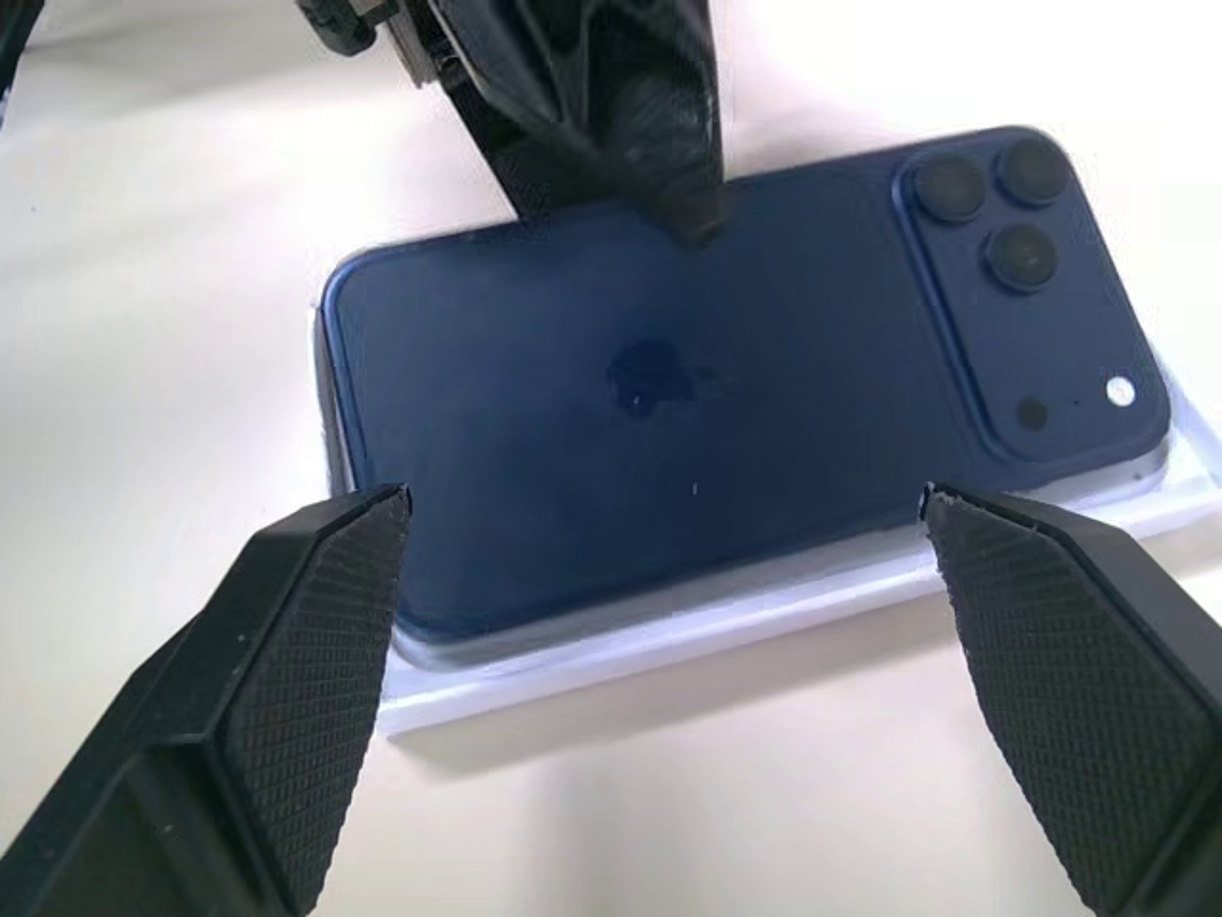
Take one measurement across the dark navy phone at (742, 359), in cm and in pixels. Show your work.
True span ≈ 16.5 cm
Edge pixels: (349, 463), (1110, 262)
Span in pixels = √((1110 - 349)² + (463 - 262)²) = 787 px
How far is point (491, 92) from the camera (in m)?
0.10
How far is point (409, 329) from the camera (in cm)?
14.7
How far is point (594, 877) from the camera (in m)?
0.13
